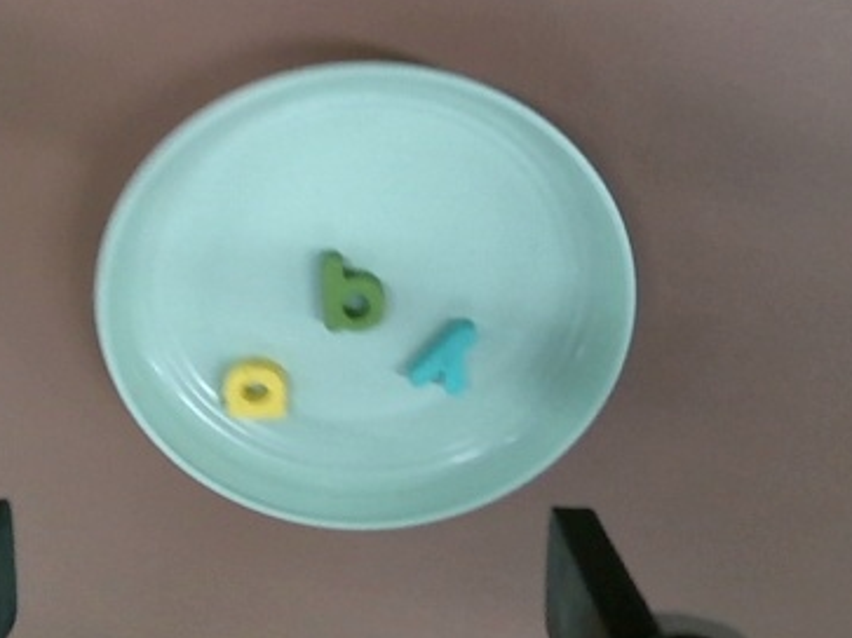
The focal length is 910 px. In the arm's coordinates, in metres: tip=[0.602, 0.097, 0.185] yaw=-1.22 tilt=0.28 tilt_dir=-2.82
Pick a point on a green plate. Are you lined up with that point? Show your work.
Green plate: pixel (411, 155)
Where the gripper would land: (317, 167)
Error right in the picture ≈ 0.034 m
Error up in the picture ≈ 0.005 m
Picture right, in the arm's axes = (cos(yaw), sin(yaw)) = (cos(-1.22), sin(-1.22)) = (0.344, -0.939)
Picture up, in the arm's axes = (-sin(yaw), cos(yaw)) = (0.939, 0.344)
Move = error right × picture right + error up × picture up = 0.034 × (0.344, -0.939) + 0.005 × (0.939, 0.344) = (0.016, -0.030) m
New position = tip + move = (0.602, 0.097) + (0.016, -0.030) = (0.618, 0.067) m
Length of the move = √(0.016² + (-0.030)²) = 0.034 m
Lined up (within 0.02 m)? 0.034 ≥ 0.02, so no
